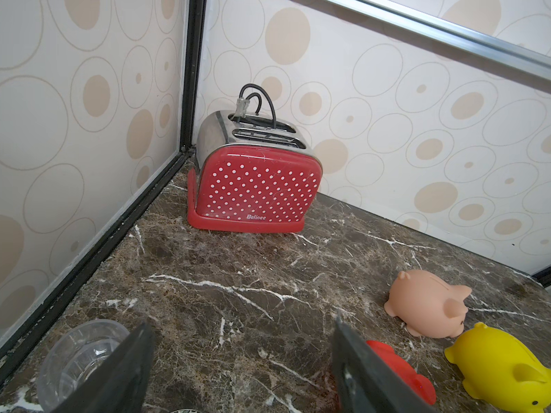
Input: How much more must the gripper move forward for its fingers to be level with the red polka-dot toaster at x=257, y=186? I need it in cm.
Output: Approximately 34.5 cm.
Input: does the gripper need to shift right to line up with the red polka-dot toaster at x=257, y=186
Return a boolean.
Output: true
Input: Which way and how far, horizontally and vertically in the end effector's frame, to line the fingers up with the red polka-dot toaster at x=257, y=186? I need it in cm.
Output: Right: 3.0 cm; down: 7.8 cm.
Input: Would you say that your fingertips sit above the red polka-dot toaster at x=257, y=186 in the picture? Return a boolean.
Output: False.
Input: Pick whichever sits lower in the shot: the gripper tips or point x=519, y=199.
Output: The gripper tips.
